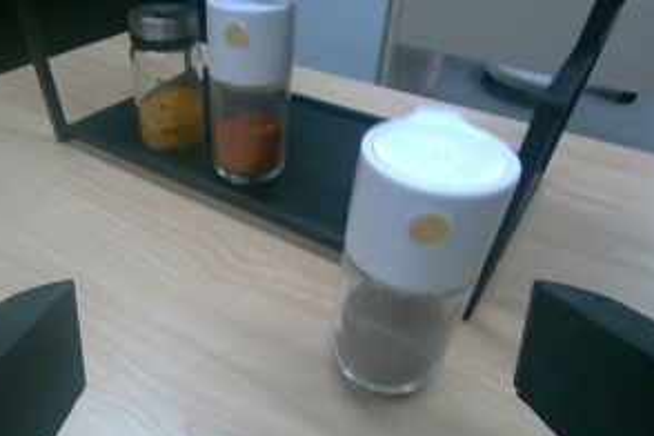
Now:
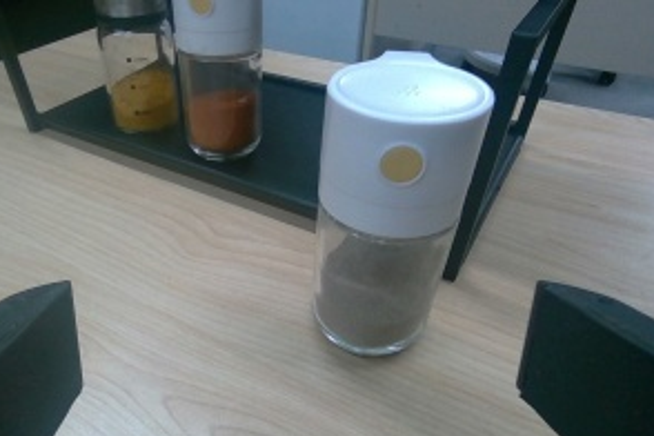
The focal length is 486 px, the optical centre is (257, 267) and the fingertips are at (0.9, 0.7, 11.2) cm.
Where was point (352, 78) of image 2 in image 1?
[385, 141]
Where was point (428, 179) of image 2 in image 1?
[453, 243]
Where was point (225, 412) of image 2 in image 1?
out of view
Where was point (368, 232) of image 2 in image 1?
[391, 284]
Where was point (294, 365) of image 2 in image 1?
[312, 398]
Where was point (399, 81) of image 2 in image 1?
[430, 146]
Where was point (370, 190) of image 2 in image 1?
[396, 248]
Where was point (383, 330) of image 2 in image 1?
[400, 370]
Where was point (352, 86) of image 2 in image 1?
[385, 149]
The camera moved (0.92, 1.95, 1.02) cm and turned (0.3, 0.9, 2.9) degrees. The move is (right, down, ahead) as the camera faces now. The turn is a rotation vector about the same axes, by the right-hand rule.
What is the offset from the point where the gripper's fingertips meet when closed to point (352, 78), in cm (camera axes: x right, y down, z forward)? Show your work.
Match in image 1: (385, 141)
Lens distortion: small
With the camera's turn undone = (385, 141) rotated by (-0.3, -0.9, -2.9) degrees = (370, 138)
Disparity in y = 138 − 78 = 60 px
Pixels from centre = 138 − 267 = -129 px
Depth = (focal length × move down − pixels from centre × move ahead) / disparity = (486 × 1.95 − (-129) × 1.02) / 60 = (947.7 − (-131.58)) / 60 = 1079.28 / 60 = 18.0 cm
Right of the camera = (x − centre x) × depth / focal length = (352 − 257) × 18.0 / 486 = 3.5 cm
Down from the camera = (y − centre y) × depth / focal length = (78 − 267) × 18.0 / 486 = -7.0 cm
Offset = (right, down, depth) − fingertips = (3.5, -7.0, 18.0) − (0.9, 0.7, 11.2) = (2.6, -7.7, 6.8) cm
Between the fingers? no
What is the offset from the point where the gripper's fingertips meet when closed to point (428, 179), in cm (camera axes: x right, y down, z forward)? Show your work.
Match in image 1: (453, 243)
Lens distortion: small
With the camera's turn undone = (453, 243) rotated by (-0.3, -0.9, -2.9) degrees = (443, 236)
Disparity in y = 236 − 179 = 57 px
Pixels from centre = 236 − 267 = -31 px
Depth = (focal length × move down − pixels from centre × move ahead) / disparity = (486 × 1.95 − (-31) × 1.02) / 57 = (947.7 − (-31.62)) / 57 = 979.32 / 57 = 17.2 cm
Right of the camera = (x − centre x) × depth / focal length = (428 − 257) × 17.2 / 486 = 6.1 cm
Down from the camera = (y − centre y) × depth / focal length = (179 − 267) × 17.2 / 486 = -3.1 cm
Offset = (right, down, depth) − fingertips = (6.1, -3.1, 17.2) − (0.9, 0.7, 11.2) = (5.2, -3.8, 6.0) cm
Between the fingers? no
